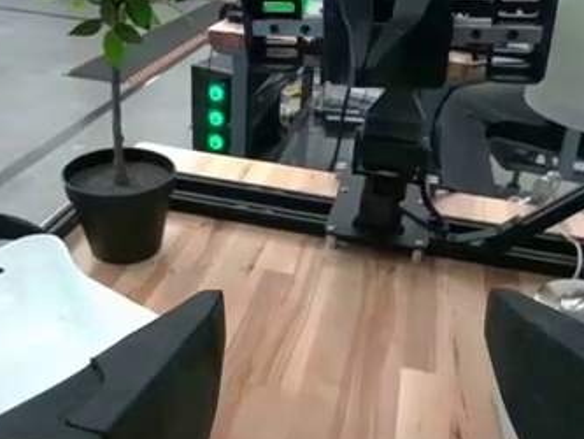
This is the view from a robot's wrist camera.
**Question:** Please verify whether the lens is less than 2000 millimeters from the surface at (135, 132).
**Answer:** nope

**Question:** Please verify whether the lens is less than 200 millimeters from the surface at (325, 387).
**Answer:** nope

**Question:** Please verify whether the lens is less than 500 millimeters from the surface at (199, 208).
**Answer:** nope

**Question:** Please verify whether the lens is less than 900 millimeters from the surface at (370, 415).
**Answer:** yep

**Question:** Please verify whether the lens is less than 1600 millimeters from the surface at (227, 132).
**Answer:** nope

